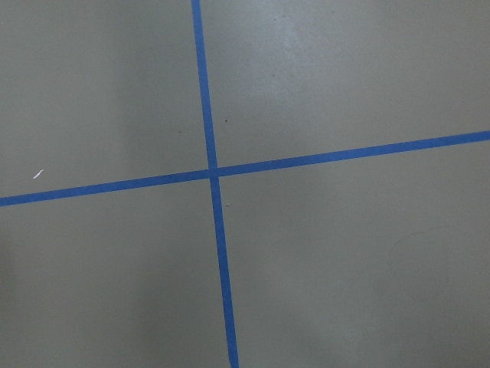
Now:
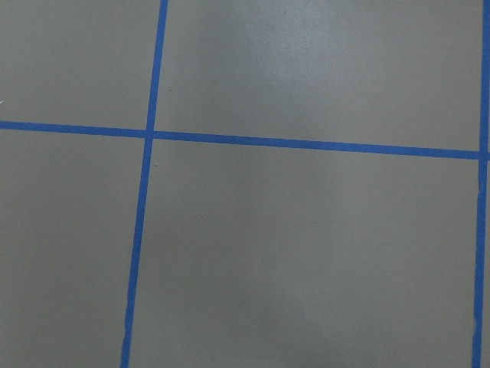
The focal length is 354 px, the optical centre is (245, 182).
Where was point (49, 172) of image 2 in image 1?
[111, 236]
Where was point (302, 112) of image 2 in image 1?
[375, 115]
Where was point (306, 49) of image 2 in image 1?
[363, 48]
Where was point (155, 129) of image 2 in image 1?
[219, 166]
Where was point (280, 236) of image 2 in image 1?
[384, 255]
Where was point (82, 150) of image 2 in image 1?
[143, 206]
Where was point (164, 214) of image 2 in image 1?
[249, 257]
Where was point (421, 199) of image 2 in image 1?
out of view
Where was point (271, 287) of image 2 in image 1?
[387, 315]
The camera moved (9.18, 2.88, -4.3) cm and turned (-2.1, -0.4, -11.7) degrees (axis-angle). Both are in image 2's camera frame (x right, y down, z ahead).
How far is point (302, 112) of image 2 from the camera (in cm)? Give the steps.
In image 1: (375, 115)
Lens distortion: small
Corrected for the turn = (375, 115) rotated by (2.1, 0.4, 11.7) degrees = (391, 130)
Parallax in x = 391 - 302 = 89 px
Pixels from centre = 391 - 245 = 146 px
Depth = (focal length * move right - pixels from centre * move ahead) / parallax = (354 * 9.18 - 146 * (-4.3)) / 89 = (3249.72 - (-627.8)) / 89 = 3877.52 / 89 = 43.6 cm
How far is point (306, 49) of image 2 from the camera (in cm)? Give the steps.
In image 1: (363, 48)
Lens distortion: small
Corrected for the turn = (363, 48) rotated by (2.1, 0.4, 11.7) degrees = (394, 60)
Parallax in x = 394 - 306 = 88 px
Pixels from centre = 394 - 245 = 149 px
Depth = (focal length * move right - pixels from centre * move ahead) / parallax = (354 * 9.18 - 149 * (-4.3)) / 88 = (3249.72 - (-640.7)) / 88 = 3890.42 / 88 = 44.2 cm
